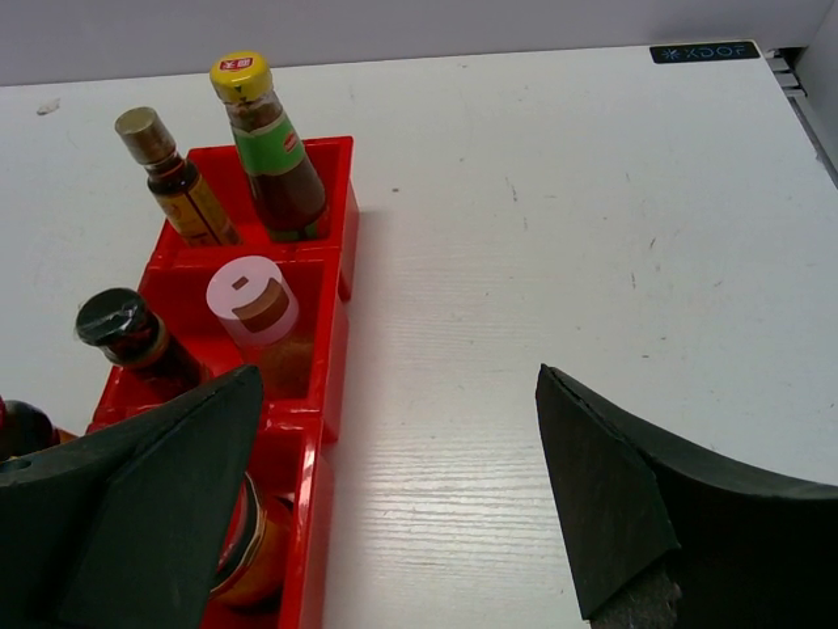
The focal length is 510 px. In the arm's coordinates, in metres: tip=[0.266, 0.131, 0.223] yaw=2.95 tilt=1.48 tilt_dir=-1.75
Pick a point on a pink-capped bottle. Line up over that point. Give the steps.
Pink-capped bottle: pixel (254, 307)
Where the gripper would land: (449, 534)
Gap right in the image: about -0.102 m
Gap up in the image: about 0.102 m
Image right, in the arm's axes = (cos(yaw), sin(yaw)) = (cos(2.95), sin(2.95)) = (-0.982, 0.190)
Image up, in the arm's axes = (-sin(yaw), cos(yaw)) = (-0.190, -0.982)
Move = gap right * image right + gap up * image up = -0.102 * (-0.982, 0.190) + 0.102 * (-0.190, -0.982) = (0.081, -0.120) m
Goal = tip + move = (0.266, 0.131) + (0.081, -0.120) = (0.347, 0.011) m
Length of the move = sqrt(0.081^2 + (-0.120)^2) = 0.145 m
Lined up already (within 0.02 m)? 0.145 >= 0.02, so no
